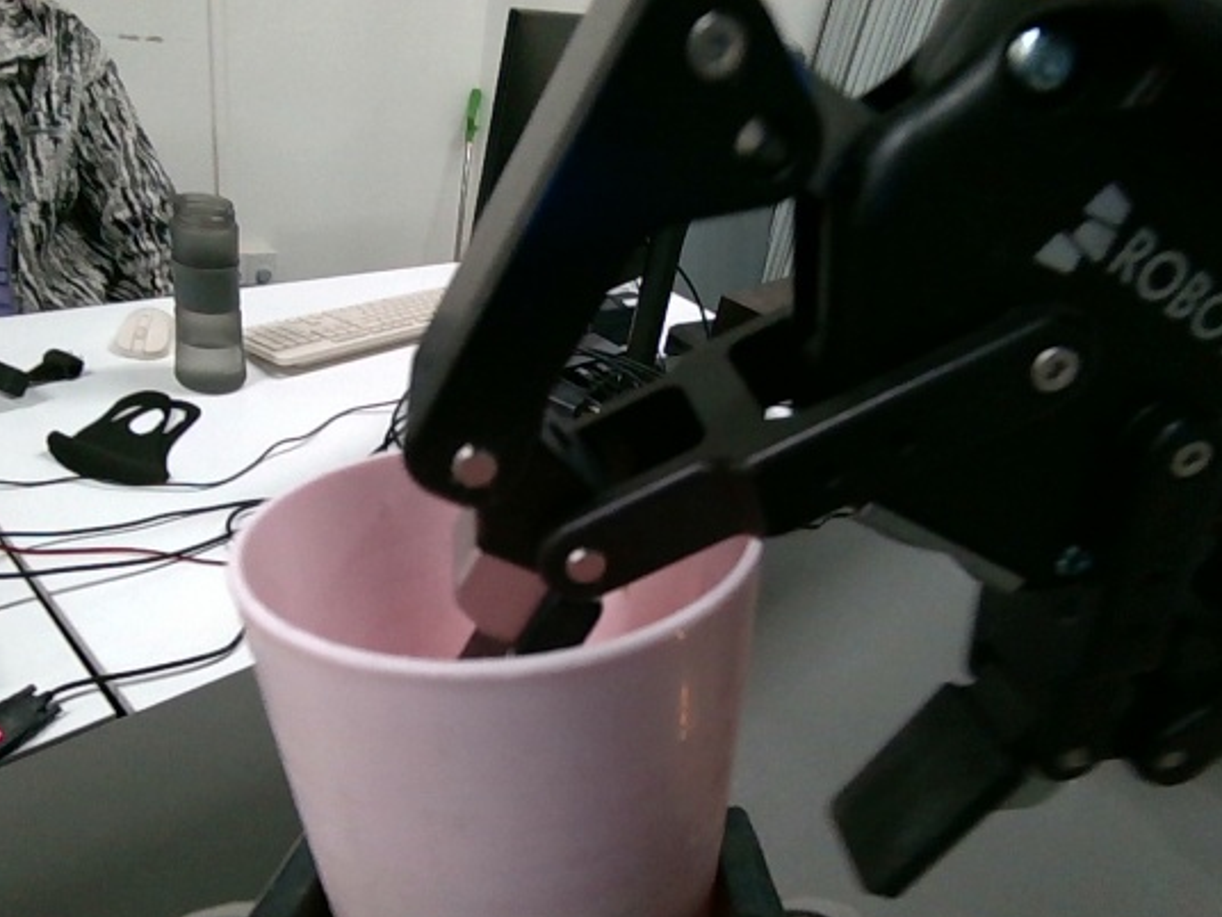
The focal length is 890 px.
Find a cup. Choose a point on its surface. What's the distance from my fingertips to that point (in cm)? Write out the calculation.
Where the fingertips would meet: pixel (536, 888), depth ~ 16.4 cm
Cup: pixel (516, 817), depth ~ 9.1 cm
Forward = object depth - fingertip depth = 9.1 - 16.4 = -7.3 cm
Right of the fingertips ~ 0.3 cm
Down from the fingertips ~ -3.5 cm
Distance = sqrt(forward**2 + right**2 + down**2) = sqrt((-7.3)**2 + 0.3**2 + (-3.5)**2) = 8.1 cm
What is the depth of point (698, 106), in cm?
9.2
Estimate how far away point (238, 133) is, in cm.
216.5
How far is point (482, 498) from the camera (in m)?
0.108
